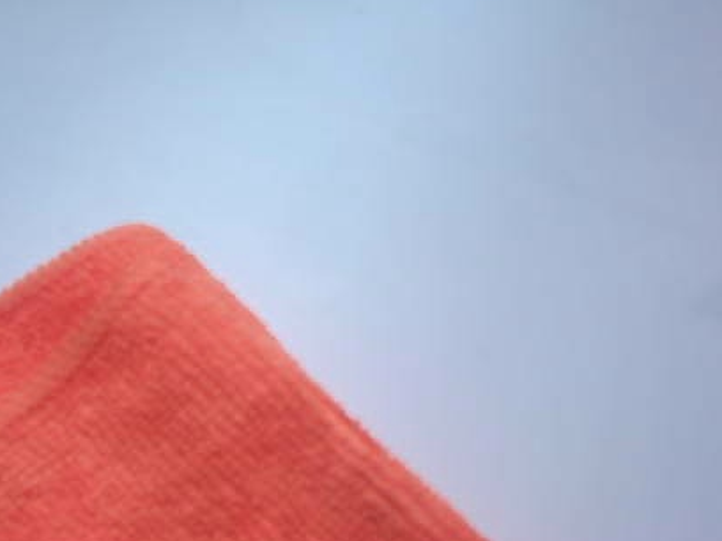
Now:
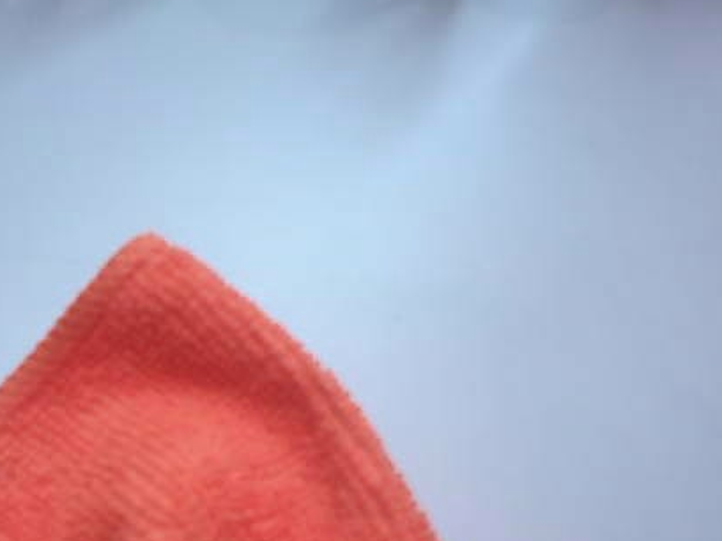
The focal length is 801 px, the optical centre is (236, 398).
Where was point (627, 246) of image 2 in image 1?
out of view
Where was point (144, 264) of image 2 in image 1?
moved
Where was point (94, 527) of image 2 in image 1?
moved
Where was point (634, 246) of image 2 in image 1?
out of view
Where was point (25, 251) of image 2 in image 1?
out of view
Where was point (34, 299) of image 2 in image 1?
out of view
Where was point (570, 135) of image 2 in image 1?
out of view
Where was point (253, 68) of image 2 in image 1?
out of view
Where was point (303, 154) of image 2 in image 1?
out of view
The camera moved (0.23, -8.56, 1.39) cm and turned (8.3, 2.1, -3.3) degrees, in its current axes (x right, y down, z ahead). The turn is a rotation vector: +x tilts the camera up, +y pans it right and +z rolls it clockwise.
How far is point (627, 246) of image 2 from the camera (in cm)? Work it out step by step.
Same point in image 1: out of view, so can't triangulate
Depth ≈ 29.1 cm
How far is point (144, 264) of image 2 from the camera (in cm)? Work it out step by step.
Same point in image 1: it moved, so can't triangulate
Depth ≈ 13.2 cm
